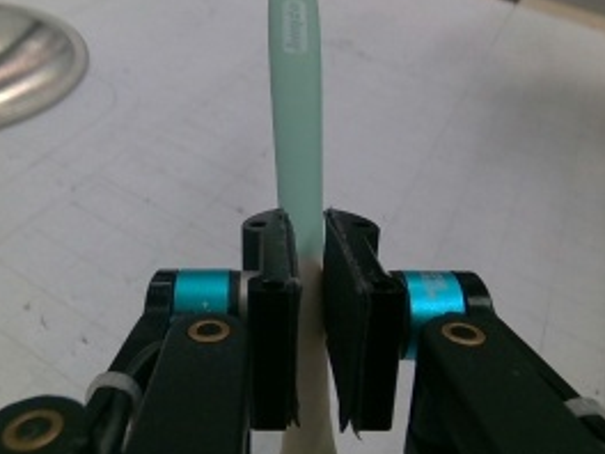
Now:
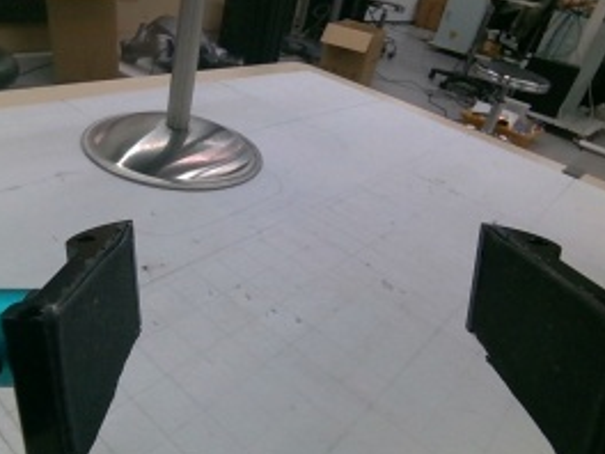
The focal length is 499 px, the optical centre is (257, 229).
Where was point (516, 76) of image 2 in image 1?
out of view
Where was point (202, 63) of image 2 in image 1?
out of view
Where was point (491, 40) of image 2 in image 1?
out of view
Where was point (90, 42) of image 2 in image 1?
out of view
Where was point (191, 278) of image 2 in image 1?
out of view
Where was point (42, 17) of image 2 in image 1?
out of view
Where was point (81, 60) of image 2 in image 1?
out of view
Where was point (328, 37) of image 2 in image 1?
out of view
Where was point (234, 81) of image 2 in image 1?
out of view
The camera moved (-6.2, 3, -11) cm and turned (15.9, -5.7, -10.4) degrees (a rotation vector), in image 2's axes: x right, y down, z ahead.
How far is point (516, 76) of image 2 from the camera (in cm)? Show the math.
Match in image 1: out of view, so can't triangulate
Estimated depth ≈ 216.8 cm
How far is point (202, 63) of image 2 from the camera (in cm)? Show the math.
Match in image 1: out of view, so can't triangulate
Estimated depth ≈ 256.5 cm
